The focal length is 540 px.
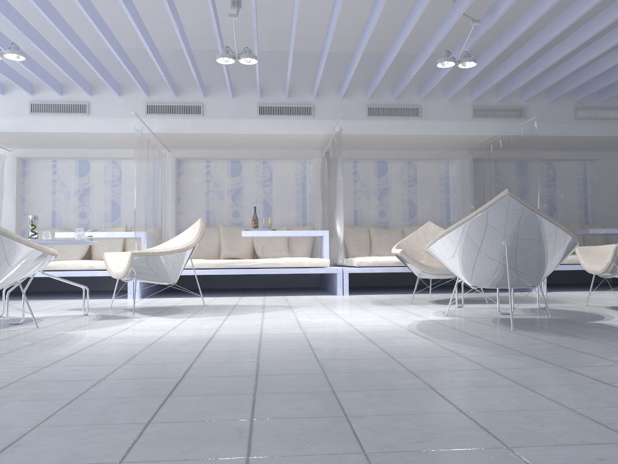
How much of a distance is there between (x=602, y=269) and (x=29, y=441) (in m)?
3.74

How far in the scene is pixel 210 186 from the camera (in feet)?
26.0

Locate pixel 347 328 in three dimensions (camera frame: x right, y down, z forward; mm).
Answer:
(216, 538, 2971)

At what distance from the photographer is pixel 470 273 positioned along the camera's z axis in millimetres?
3170

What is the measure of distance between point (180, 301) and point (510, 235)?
3.28 meters

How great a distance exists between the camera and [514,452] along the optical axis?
1.05 m

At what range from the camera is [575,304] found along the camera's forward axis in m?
4.34

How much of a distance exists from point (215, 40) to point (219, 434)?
6104mm

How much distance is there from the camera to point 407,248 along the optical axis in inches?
199

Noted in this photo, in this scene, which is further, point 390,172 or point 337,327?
point 390,172

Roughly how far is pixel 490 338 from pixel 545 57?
14.5 ft

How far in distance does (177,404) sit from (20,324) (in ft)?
7.93

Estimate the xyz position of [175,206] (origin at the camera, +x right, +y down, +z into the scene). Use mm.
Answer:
(-1917, -369, 7710)

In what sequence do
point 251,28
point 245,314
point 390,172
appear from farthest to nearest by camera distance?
point 390,172 → point 251,28 → point 245,314

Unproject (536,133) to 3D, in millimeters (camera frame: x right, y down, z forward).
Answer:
(2556, -1110, 6019)

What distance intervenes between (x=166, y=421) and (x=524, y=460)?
794mm

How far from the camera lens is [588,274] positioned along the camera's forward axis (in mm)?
8074

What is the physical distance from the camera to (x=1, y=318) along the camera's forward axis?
12.3 ft

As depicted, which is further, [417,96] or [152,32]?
[417,96]

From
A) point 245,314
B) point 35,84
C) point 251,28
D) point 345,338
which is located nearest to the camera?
point 345,338

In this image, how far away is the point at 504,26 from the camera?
20.4 feet

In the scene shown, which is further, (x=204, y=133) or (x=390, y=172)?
(x=390, y=172)

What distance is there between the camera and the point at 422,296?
554 centimetres
